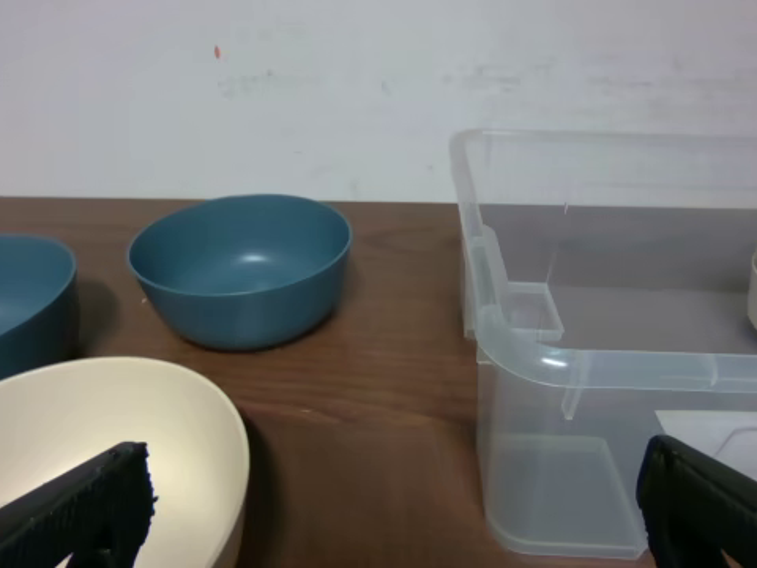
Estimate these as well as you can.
If each half of the frame held a separate inventory, which half's inventory, right or left, would be missing the blue bowl at (240, 259)?

right

If x were measured leftward from the right edge, which of the container at (619, 223) and the image centre would have the higher x, the object or the centre?

the centre

